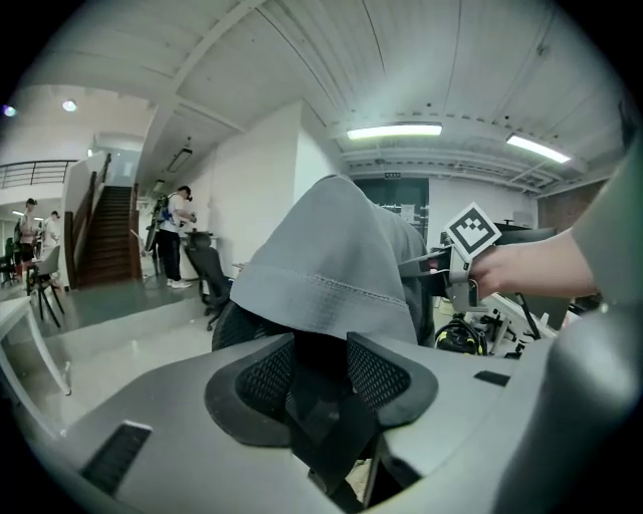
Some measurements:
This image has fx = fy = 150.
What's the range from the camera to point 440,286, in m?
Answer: Close to 0.24 m.
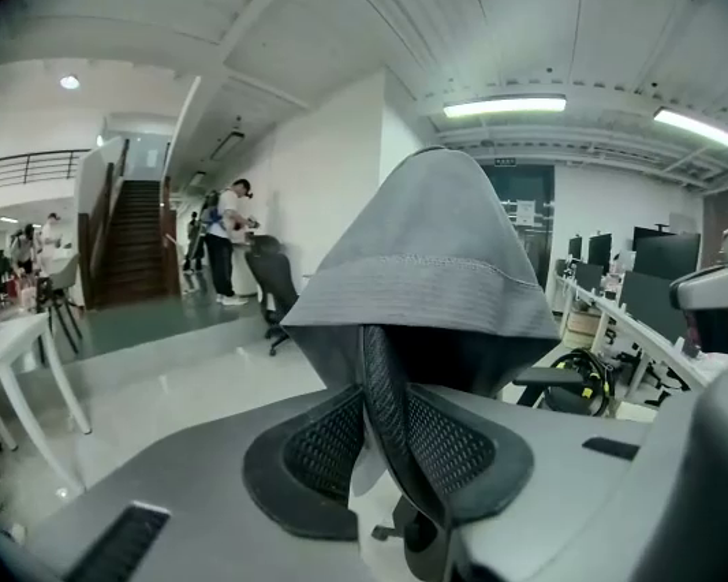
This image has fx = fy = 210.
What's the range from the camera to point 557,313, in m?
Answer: Close to 2.79 m.
